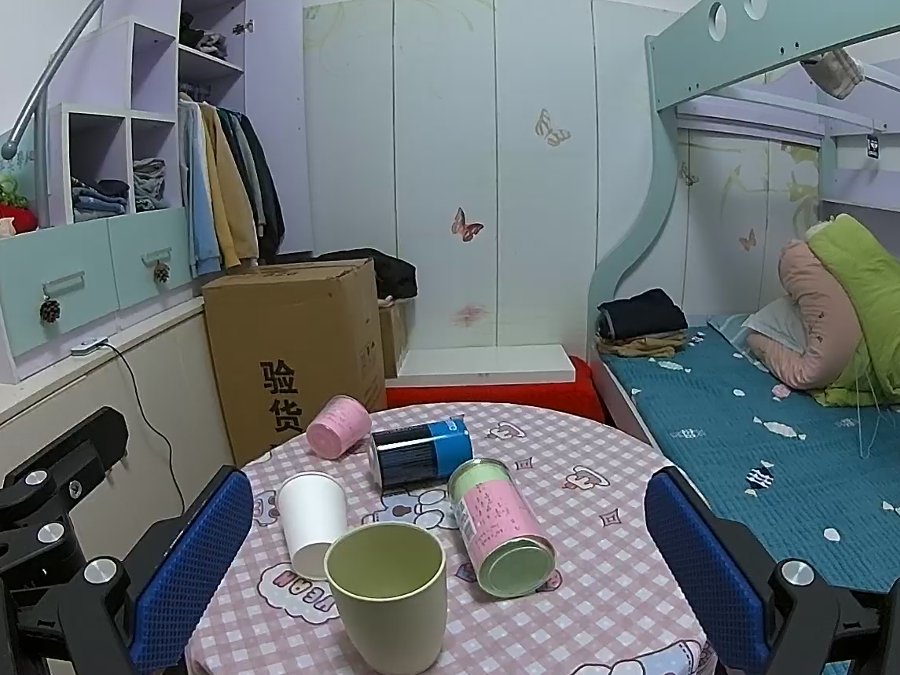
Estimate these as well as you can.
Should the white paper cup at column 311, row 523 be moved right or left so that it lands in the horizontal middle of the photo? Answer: Right.
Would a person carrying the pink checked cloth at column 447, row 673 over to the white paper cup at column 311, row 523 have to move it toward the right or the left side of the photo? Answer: Left.
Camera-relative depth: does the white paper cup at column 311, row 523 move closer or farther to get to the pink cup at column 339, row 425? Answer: Farther.
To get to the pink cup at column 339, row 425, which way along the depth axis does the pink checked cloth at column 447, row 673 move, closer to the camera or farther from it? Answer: Farther.
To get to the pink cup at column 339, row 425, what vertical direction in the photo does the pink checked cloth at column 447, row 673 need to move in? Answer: Up.
